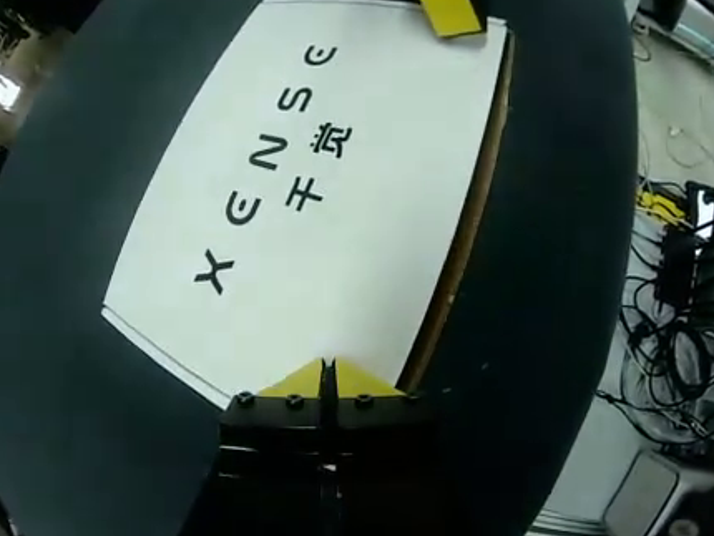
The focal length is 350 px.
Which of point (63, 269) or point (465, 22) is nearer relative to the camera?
point (465, 22)

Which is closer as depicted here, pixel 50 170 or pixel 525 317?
pixel 525 317

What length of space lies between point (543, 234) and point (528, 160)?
0.126ft

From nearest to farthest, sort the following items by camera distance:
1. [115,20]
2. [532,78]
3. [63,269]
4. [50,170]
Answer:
1. [532,78]
2. [63,269]
3. [50,170]
4. [115,20]

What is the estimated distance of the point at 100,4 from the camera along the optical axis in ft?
1.114

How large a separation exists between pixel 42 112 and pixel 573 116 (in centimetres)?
59.7

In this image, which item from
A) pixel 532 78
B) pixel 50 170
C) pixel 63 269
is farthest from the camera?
pixel 50 170

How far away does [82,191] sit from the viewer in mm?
233

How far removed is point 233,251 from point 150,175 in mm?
127

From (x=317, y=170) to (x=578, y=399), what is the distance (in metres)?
0.159

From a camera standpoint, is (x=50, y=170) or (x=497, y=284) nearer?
(x=497, y=284)

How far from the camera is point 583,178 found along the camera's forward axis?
14.5 centimetres

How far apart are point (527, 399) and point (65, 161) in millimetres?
423

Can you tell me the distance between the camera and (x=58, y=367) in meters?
0.208

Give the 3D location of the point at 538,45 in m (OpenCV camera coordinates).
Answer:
(0.116, -0.132, 0.161)

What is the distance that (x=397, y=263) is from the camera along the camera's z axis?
12.7cm

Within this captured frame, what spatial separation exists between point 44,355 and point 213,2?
1.222 ft

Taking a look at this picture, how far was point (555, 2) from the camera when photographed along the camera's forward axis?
0.163 metres

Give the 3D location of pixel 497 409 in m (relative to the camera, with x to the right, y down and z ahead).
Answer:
(0.063, 0.064, 0.140)

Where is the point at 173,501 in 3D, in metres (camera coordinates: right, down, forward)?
(-0.112, 0.155, 0.165)

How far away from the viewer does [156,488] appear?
0.556ft

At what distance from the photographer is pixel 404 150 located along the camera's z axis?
0.134 meters

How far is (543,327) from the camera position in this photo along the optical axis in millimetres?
141
